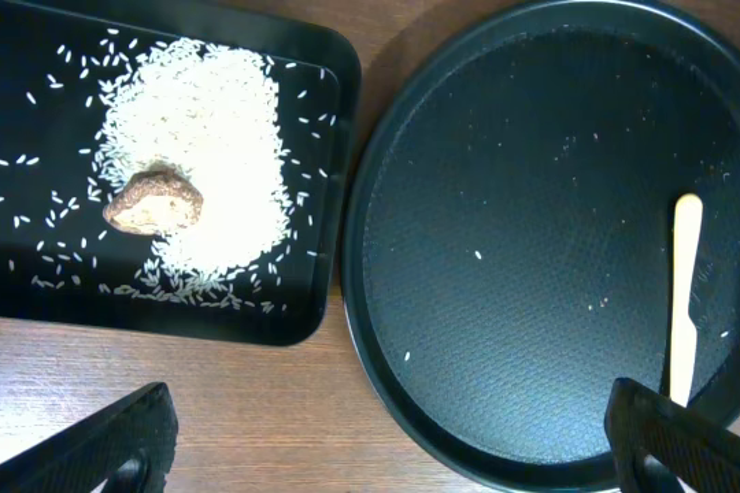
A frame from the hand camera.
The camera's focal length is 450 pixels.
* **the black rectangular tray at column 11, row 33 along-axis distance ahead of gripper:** 8.6 inches
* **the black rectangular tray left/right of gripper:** left
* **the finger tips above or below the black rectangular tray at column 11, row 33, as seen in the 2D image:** below
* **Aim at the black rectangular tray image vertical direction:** up
